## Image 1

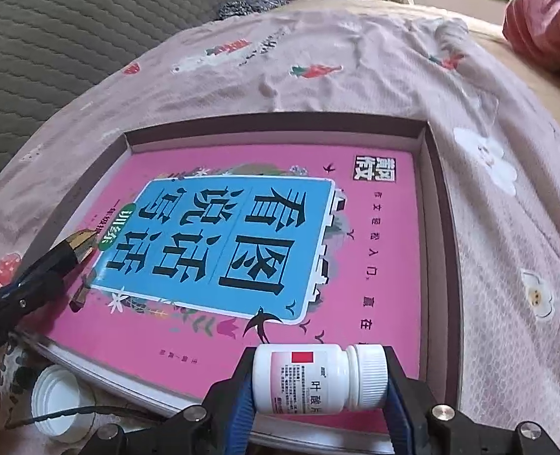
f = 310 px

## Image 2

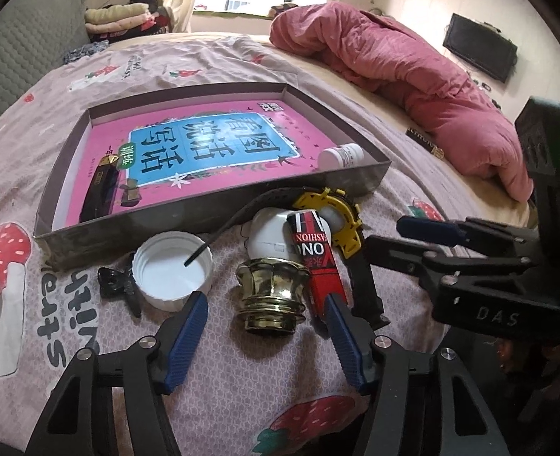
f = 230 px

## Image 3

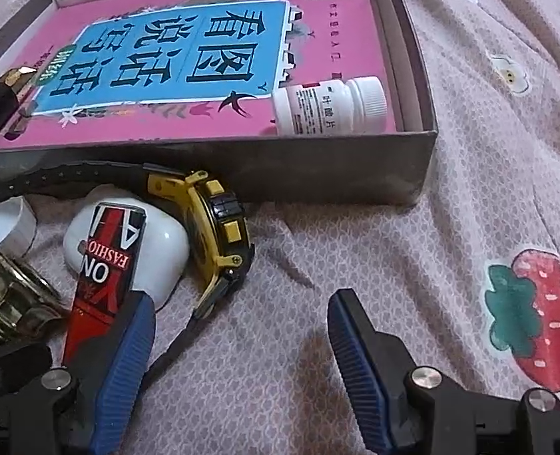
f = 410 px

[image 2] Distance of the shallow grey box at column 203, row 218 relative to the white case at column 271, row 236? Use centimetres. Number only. 4.6
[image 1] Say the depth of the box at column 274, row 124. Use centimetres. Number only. 25.2
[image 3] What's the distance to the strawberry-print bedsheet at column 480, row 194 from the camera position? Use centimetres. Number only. 16.2
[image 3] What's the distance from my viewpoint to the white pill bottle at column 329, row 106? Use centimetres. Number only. 15.6
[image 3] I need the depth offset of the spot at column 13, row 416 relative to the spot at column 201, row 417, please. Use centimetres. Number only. -6.7
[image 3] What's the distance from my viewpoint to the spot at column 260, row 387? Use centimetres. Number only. 13.4
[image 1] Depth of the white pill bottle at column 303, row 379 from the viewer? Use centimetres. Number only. 8.9
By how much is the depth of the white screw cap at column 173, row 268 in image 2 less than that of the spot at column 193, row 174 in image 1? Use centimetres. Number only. 12.5
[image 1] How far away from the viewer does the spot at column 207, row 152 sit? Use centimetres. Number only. 27.3
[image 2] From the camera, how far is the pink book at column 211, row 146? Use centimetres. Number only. 21.3
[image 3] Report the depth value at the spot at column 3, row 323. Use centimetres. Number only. 12.6
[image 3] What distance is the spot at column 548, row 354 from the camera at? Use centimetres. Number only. 12.6
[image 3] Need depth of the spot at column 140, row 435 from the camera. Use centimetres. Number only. 12.7
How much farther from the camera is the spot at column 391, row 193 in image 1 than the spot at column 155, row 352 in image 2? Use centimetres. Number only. 13.1
